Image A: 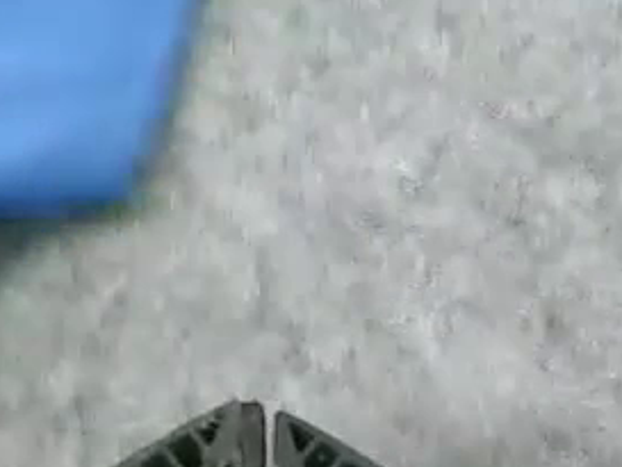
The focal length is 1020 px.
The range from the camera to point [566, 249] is 8.6 inches.
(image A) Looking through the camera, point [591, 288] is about 8.4 inches away.
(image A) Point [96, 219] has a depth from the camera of 8.4 inches.
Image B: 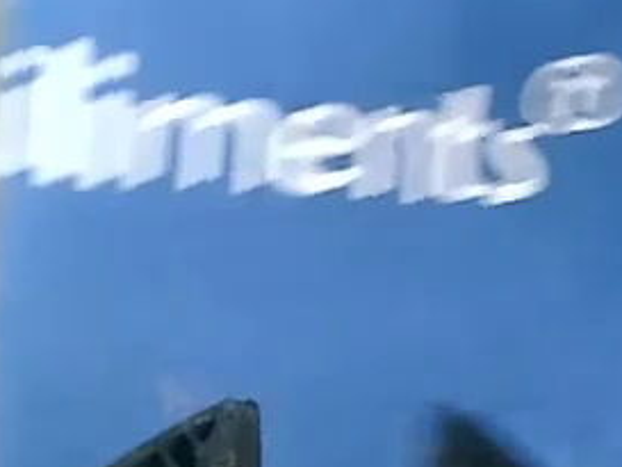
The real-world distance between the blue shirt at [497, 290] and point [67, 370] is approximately 3.1 inches.
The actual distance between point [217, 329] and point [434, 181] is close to 1.9 inches.
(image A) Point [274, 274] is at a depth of 8.2 inches.
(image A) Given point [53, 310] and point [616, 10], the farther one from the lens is point [616, 10].
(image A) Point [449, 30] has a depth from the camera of 9.9 inches.
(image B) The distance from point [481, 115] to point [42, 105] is 3.0 inches.
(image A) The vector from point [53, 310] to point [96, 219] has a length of 0.9 inches.
